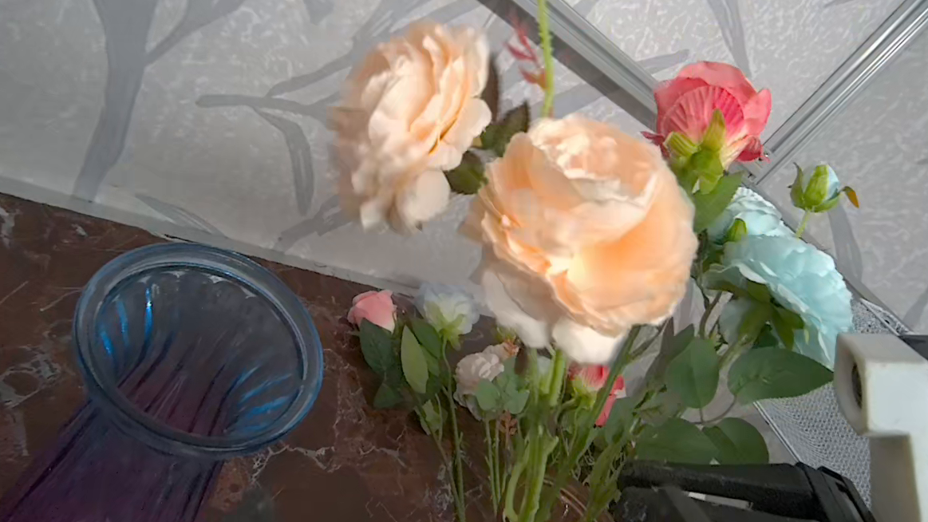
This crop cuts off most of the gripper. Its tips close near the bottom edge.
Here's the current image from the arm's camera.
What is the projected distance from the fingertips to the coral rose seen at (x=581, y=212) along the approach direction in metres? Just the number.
0.077

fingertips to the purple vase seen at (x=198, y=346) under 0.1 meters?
No.

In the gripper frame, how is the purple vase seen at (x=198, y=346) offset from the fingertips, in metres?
0.131 left, then 0.087 down, then 0.147 forward

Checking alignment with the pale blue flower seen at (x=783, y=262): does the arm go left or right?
right

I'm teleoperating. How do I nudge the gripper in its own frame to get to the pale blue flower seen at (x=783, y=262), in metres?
0.172 right, then 0.065 down, then 0.184 forward

